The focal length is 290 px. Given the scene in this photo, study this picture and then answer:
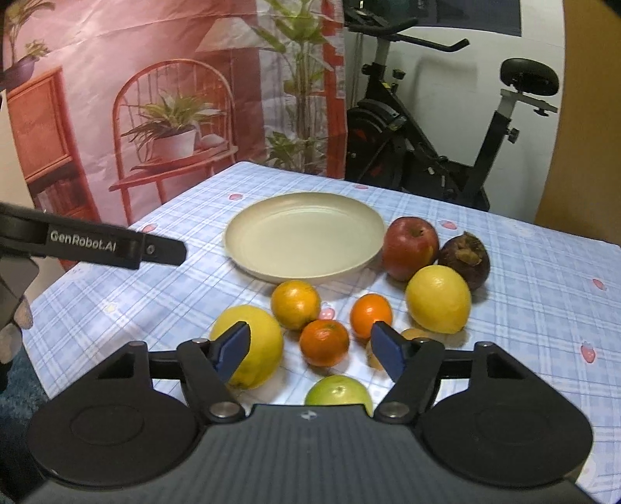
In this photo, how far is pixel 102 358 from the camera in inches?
8.48

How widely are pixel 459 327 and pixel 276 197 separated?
29.5 centimetres

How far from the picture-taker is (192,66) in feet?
2.269

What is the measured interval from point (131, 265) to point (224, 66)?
89.1cm

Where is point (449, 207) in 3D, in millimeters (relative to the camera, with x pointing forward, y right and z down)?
(432, 231, -81)

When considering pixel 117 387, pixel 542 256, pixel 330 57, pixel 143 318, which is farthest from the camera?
pixel 330 57

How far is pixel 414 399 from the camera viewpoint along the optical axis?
0.197 ft

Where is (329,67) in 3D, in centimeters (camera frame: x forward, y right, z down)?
(96.3, 8.2, -74.7)

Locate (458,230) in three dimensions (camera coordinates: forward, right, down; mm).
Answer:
(375, 215, -39)

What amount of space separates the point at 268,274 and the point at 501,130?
89.6cm

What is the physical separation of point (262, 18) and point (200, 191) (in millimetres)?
707

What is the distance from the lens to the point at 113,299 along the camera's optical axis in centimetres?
28.1

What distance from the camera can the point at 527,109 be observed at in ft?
2.566

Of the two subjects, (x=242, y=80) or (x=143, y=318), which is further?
(x=242, y=80)

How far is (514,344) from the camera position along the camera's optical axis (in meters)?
0.213

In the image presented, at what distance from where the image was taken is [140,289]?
11.64 inches

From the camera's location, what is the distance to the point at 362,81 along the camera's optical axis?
134.3 cm

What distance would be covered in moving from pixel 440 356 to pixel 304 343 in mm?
139

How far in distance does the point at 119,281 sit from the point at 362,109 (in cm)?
117.1

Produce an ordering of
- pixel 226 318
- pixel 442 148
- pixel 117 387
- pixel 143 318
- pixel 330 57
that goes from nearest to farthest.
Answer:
pixel 117 387, pixel 226 318, pixel 143 318, pixel 330 57, pixel 442 148

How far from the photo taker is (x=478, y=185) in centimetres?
88.0

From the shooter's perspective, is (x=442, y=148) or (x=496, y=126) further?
(x=442, y=148)
